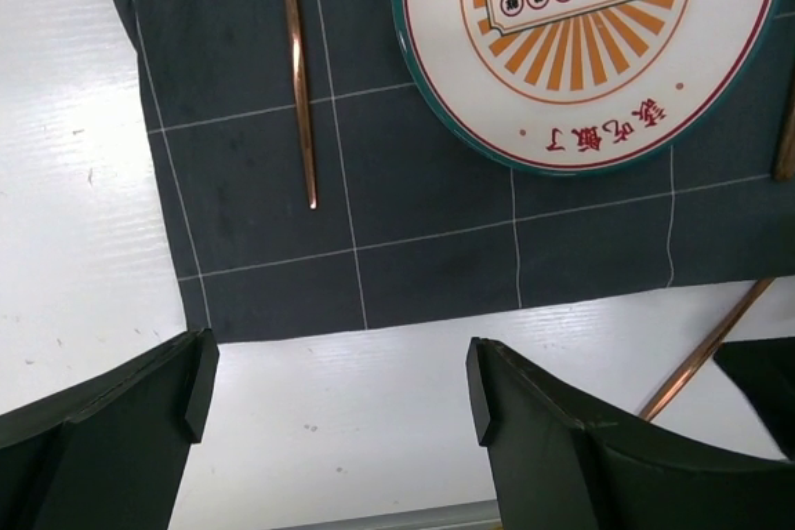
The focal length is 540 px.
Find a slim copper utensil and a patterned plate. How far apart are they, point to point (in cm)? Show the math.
Slim copper utensil: pixel (297, 50), depth ≈ 29.2 cm
Patterned plate: pixel (567, 61), depth ≈ 29.6 cm
Difference across the image ≈ 14.8 cm
Depth difference = 29.6 - 29.2 = 0.4 cm
Total distance = √(difference across the image² + depth difference²) = √(14.8² + 0.4²) = 14.8 cm
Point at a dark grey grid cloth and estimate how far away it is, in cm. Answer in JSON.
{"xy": [425, 232], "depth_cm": 32.8}
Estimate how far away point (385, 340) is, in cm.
35.5
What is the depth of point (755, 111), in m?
0.310
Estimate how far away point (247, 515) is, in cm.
39.9
